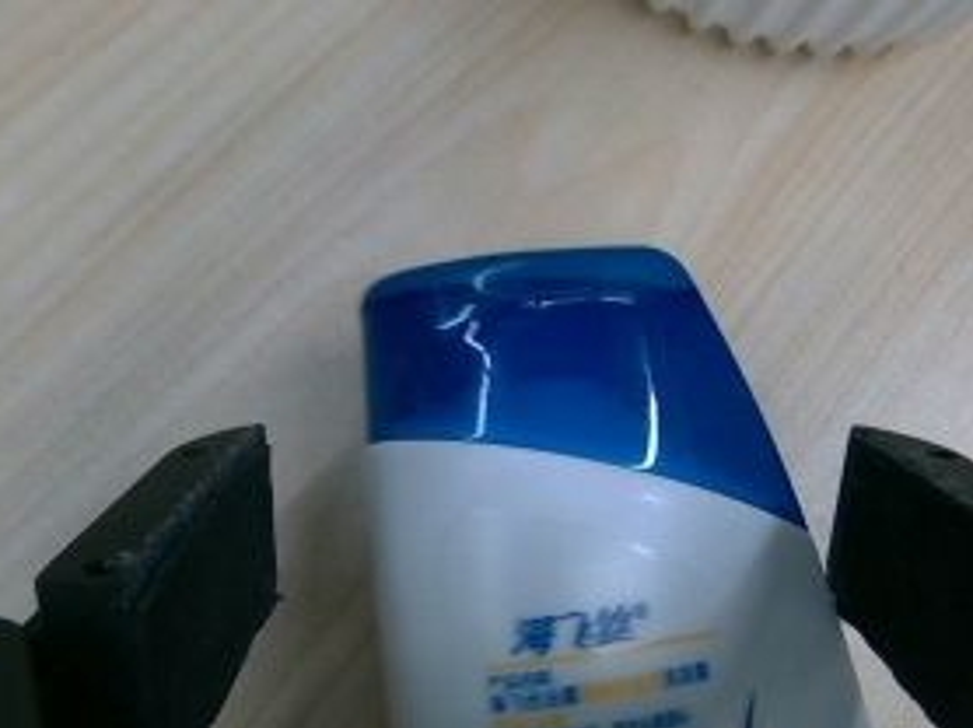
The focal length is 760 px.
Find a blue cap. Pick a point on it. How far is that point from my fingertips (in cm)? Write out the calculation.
Where the fingertips would meet: pixel (551, 470), depth: about 11.4 cm
Blue cap: pixel (568, 362), depth: about 8.8 cm
Ahead = object depth - fingertip depth = 8.8 - 11.4 = -2.6 cm
Right of the fingertips: about 0.0 cm
Down from the fingertips: about -1.4 cm
Distance = sqrt(ahead^2 + right^2 + down^2) = sqrt((-2.6)^2 + 0.0^2 + (-1.4)^2) = 3.0 cm
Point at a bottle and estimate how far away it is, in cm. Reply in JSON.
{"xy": [603, 645], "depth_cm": 7.9}
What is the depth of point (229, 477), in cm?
8.0
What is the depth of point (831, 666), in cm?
8.6
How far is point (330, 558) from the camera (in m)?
0.113
